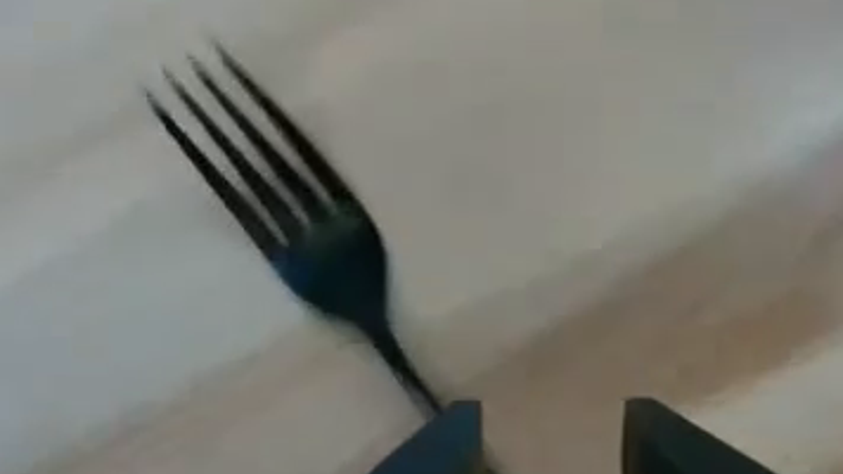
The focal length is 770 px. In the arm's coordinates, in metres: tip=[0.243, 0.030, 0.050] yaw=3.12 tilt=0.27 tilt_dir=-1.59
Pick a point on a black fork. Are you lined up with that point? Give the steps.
Black fork: at (311, 247)
Spot straight below the gripper: (540, 366)
Offset right in the image ≈ -0.051 m
Offset up in the image ≈ 0.027 m
Image right, in the arm's axes = (cos(yaw), sin(yaw)) = (cos(3.12), sin(3.12)) = (-1.000, 0.022)
Image up, in the arm's axes = (-sin(yaw), cos(yaw)) = (-0.022, -1.000)
Move = offset right × image right + offset up × image up = -0.051 × (-1.000, 0.022) + 0.027 × (-0.022, -1.000) = (0.050, -0.028) m
New position = tip + move = (0.243, 0.030) + (0.050, -0.028) = (0.293, 0.002) m
Distance to move = √(0.050² + (-0.028)²) = 0.057 m
Lined up (within 0.02 m)? 0.057 ≥ 0.02, so no
